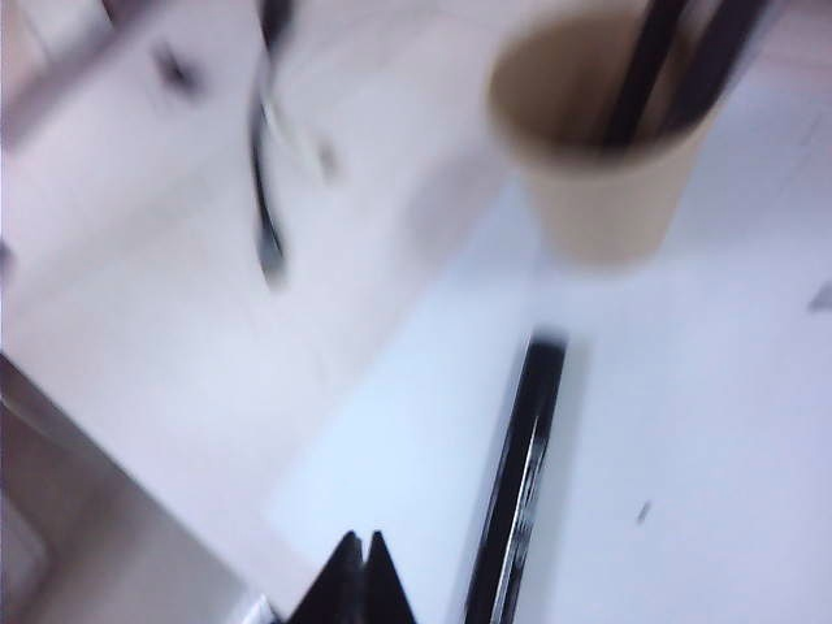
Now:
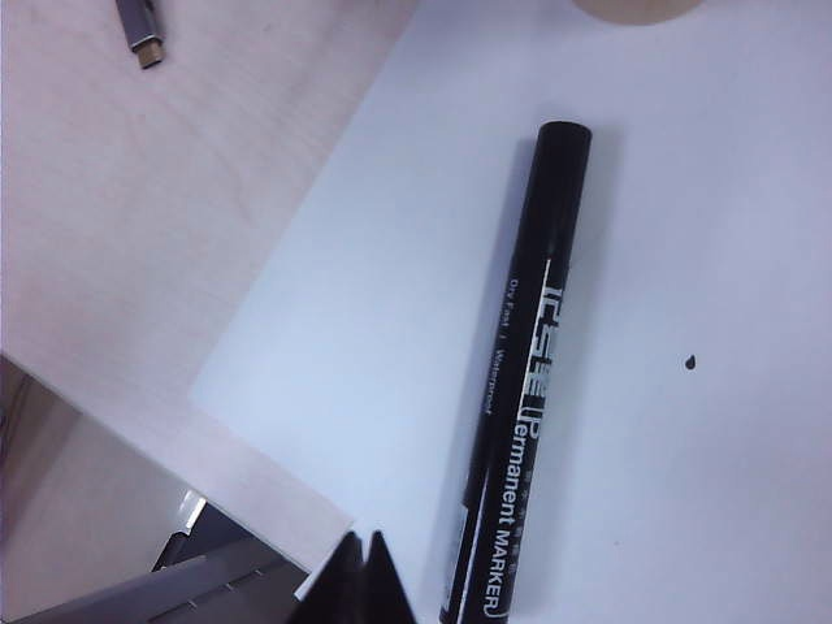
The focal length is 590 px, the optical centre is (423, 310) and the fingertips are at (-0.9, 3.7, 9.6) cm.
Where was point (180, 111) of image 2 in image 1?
[288, 317]
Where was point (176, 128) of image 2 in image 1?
[284, 329]
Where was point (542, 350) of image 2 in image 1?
[528, 494]
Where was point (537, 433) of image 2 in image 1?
[522, 563]
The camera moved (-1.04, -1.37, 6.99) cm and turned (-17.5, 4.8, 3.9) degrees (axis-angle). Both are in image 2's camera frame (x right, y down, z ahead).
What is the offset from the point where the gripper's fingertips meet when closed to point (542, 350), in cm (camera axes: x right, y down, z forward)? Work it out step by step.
Same point in image 1: (528, 494)
Lens distortion: small
Without the rotation = (528, 494) rotated by (17.5, -4.8, -3.9) degrees = (479, 302)
Shift in x = 479 - 542 = -63 px
Pixels from centre = 479 - 423 = 56 px
Depth = (focal length * move right - pixels from centre * move ahead) / shift = (590 * (-1.04) - 56 * 6.99) / (-63) = (-613.6 - 391.44) / (-63) = -1005.04 / (-63) = 16.0 cm
Right of the camera = (x - centre x) * depth / focal length = (542 - 423) * 16.0 / 590 = 3.2 cm
Down from the camera = (y - centre y) * depth / focal length = (350 - 310) * 16.0 / 590 = 1.1 cm
Offset = (right, down, depth) - fingertips = (3.2, 1.1, 16.0) - (-0.9, 3.7, 9.6) = (4.1, -2.6, 6.4) cm
Is that point where the fingertips would close? no
